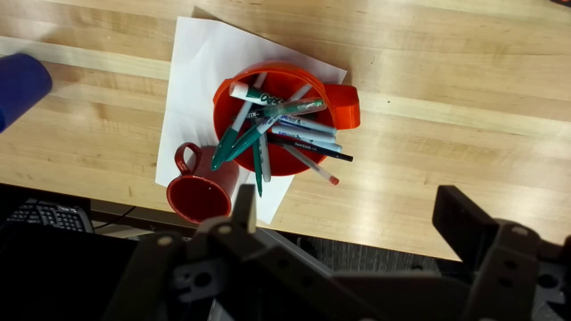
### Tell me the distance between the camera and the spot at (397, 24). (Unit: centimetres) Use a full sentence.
The spot at (397, 24) is at a depth of 36.0 cm.

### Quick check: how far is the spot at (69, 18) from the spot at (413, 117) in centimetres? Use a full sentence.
The spot at (413, 117) lies at a distance from the spot at (69, 18) of about 44.6 cm.

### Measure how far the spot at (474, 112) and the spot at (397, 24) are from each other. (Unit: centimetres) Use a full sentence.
The segment joining the spot at (474, 112) and the spot at (397, 24) has a length of 15.2 cm.

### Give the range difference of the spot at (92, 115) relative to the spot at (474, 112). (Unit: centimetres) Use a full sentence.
With the spot at (474, 112) set to zero depth, the spot at (92, 115) sits at 7.6 cm.

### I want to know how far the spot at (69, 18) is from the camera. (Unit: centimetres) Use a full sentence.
The spot at (69, 18) has a depth from the camera of 40.1 cm.

